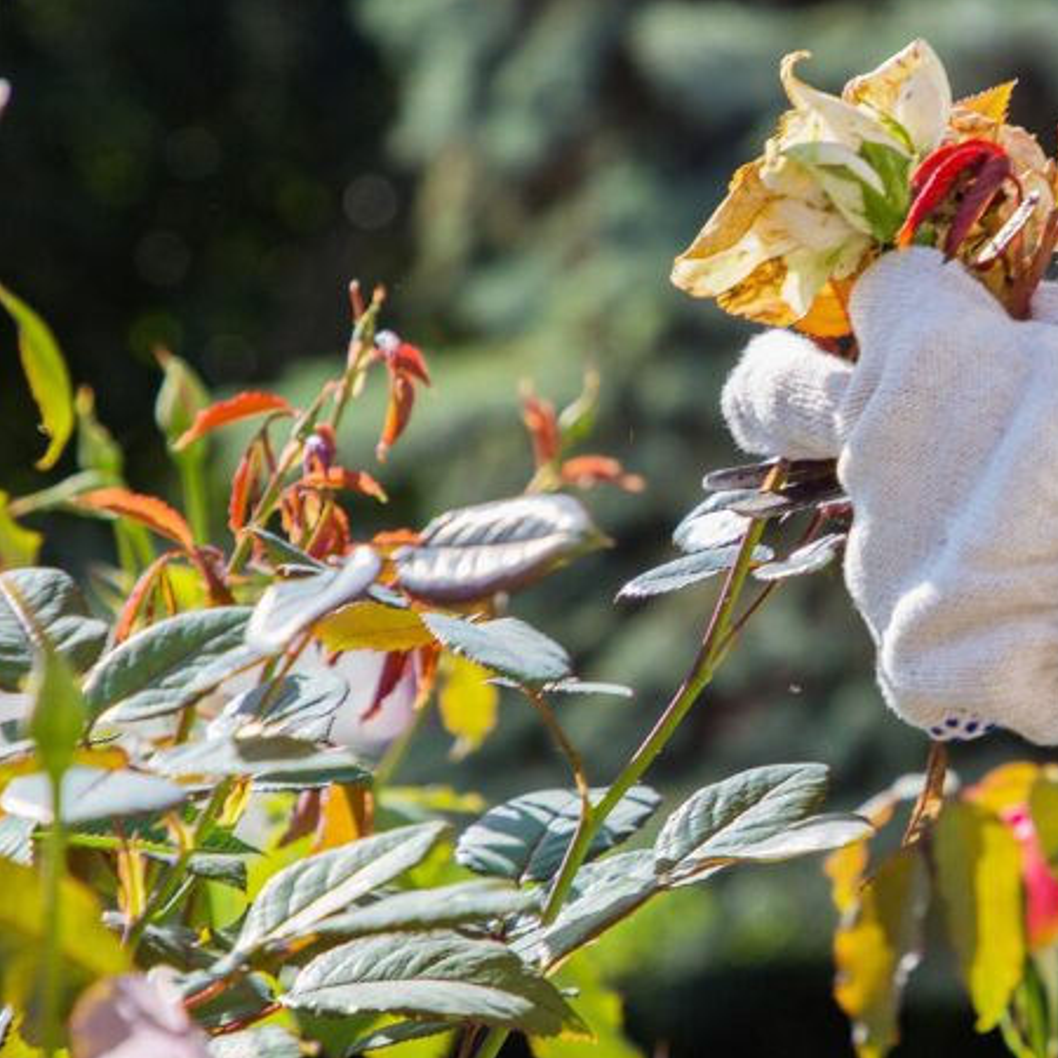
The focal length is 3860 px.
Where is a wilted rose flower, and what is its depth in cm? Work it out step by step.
Location: (838, 191)
Edges: (699, 297), (1007, 88)
Span in pixels = √((1007 - 699)² + (297 - 88)²) = 372 px
Real span ≈ 9.9 cm
Depth = focal length × real span / span in pixels = 3860 × 9.9 / 372 = 102.7 cm
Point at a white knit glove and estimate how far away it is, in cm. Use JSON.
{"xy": [1033, 501], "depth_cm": 93.6}
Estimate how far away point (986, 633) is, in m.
0.938
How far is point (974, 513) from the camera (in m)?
0.938
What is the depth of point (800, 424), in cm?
100.7
